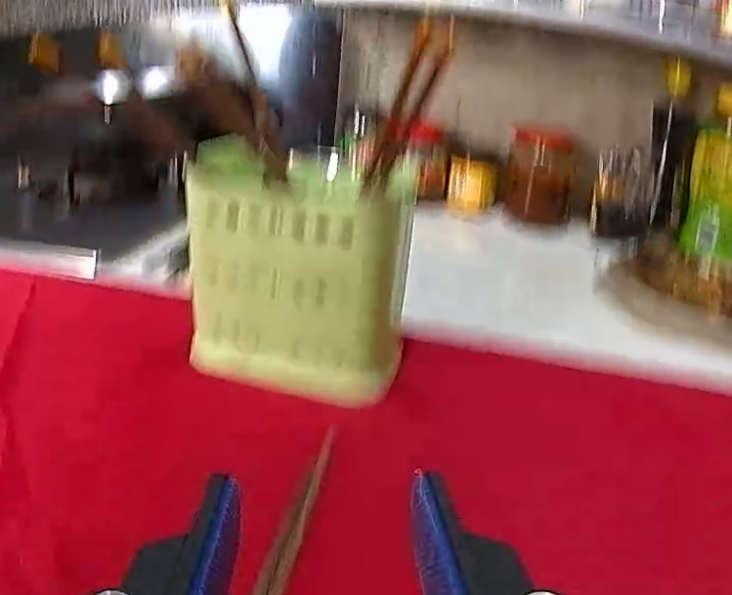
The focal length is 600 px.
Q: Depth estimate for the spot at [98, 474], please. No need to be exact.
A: Roughly 29 centimeters
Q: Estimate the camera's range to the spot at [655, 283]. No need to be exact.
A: Roughly 56 centimeters
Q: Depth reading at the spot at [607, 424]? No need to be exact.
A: Roughly 37 centimeters
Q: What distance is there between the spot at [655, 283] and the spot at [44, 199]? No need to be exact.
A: Roughly 75 centimeters
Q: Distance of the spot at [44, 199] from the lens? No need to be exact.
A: Roughly 73 centimeters
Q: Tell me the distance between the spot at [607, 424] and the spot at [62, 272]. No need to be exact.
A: Roughly 50 centimeters
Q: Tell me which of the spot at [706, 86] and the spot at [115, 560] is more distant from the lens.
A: The spot at [706, 86]
